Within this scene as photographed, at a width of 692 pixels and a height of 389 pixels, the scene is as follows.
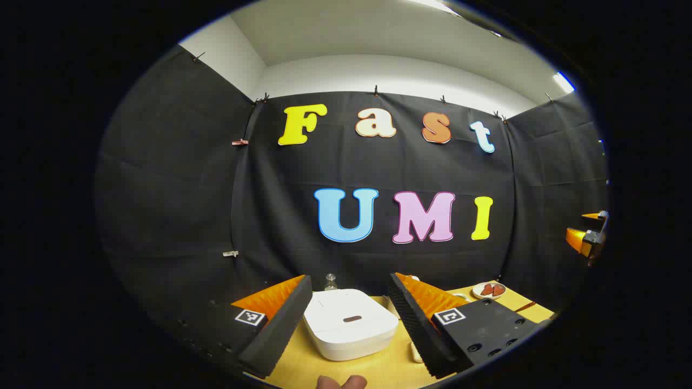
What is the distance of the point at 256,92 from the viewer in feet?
3.184

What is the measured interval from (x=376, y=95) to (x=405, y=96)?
0.191 metres

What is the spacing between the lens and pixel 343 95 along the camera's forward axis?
94.5 cm

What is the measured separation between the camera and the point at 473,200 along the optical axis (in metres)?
0.774

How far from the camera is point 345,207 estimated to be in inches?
34.88

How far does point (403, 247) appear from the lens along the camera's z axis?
82.6 centimetres

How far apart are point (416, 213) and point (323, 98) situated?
0.980 m

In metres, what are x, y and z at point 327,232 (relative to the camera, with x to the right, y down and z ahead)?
(-0.105, 0.196, 0.872)

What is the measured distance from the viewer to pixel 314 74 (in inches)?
38.63

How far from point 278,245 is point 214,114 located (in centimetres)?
91.5

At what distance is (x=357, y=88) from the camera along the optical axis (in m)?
0.955

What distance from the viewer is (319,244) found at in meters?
0.865

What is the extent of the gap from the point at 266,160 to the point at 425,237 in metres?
1.008

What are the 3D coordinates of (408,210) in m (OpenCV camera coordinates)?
(0.311, 0.068, 0.836)

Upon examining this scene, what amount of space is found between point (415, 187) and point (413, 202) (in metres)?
0.091

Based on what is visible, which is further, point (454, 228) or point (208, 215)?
point (454, 228)

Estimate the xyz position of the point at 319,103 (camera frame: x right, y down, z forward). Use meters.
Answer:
(-0.179, -0.697, 0.951)

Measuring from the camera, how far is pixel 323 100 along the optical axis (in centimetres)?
95.2

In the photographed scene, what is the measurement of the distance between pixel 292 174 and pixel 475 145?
1.118m
